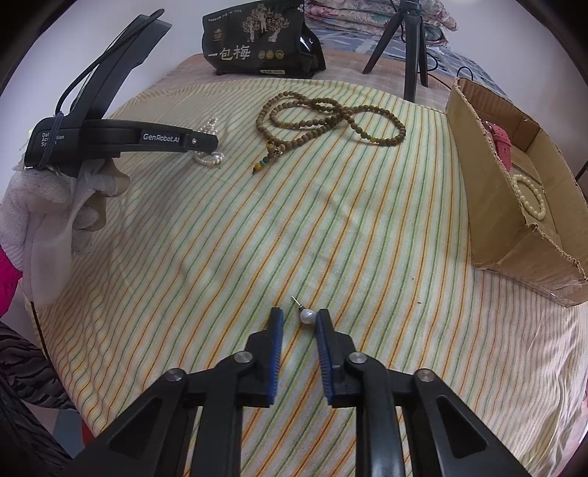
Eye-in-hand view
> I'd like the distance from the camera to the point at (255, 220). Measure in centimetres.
About 15.5 cm.
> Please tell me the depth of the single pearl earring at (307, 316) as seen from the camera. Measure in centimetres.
About 12.0 cm.
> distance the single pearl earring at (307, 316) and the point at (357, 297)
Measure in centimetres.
About 3.1 cm.
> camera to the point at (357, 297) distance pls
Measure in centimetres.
About 12.6 cm.
